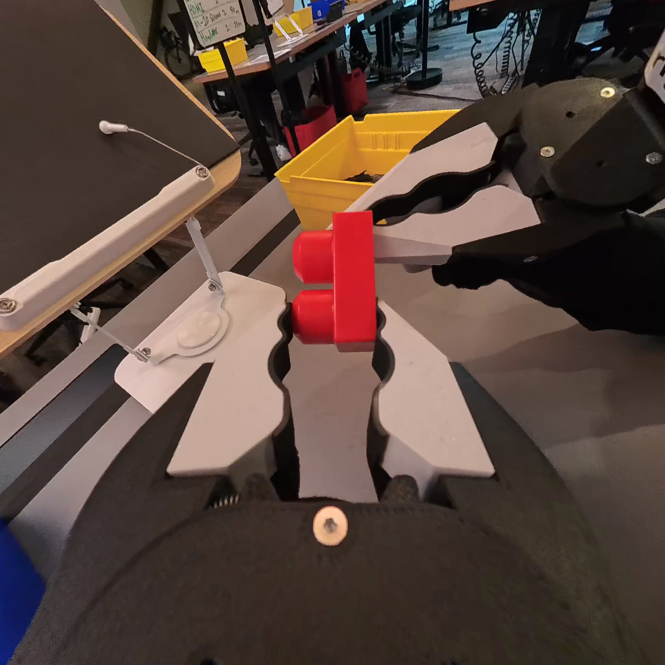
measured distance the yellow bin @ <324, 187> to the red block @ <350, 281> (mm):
315
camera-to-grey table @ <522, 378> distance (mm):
259
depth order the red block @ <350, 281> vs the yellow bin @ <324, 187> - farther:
yellow bin
